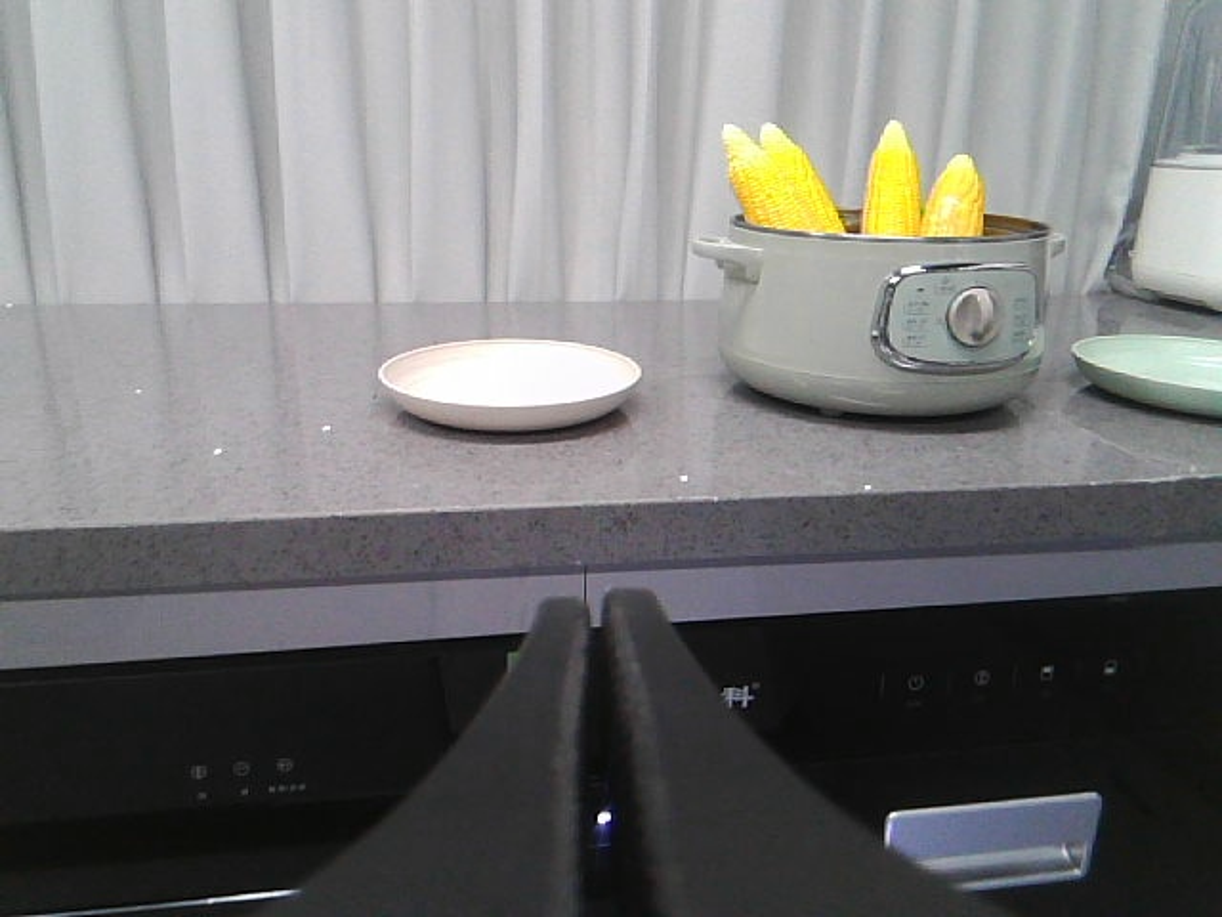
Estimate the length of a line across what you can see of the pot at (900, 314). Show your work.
Actual span ≈ 22.8 cm
Endpoints: (720, 310), (1043, 318)
Apparent span = √((1043 − 720)² + (318 − 310)²) = 323 px
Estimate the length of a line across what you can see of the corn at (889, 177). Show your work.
Actual span ≈ 4.0 cm
Endpoints: (870, 176), (919, 180)
Apparent span = √((919 − 870)² + (180 − 176)²) = 49 px
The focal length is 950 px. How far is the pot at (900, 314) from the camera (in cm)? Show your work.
Distance = focal length × actual span / apparent span = 950 × 22.8 / 323 = 67.1 cm
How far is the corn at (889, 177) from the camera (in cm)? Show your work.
Distance = focal length × actual span / apparent span = 950 × 4.0 / 49 = 77.6 cm
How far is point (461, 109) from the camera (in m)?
1.076
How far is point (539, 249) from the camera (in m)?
1.131
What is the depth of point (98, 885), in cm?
57.4
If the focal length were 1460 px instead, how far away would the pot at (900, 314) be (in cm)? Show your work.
Distance = focal length × actual span / apparent span = 1460 × 22.8 / 323 = 103.1 cm
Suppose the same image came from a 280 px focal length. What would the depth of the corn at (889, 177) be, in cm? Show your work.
Distance = focal length × actual span / apparent span = 280 × 4.0 / 49 = 22.9 cm
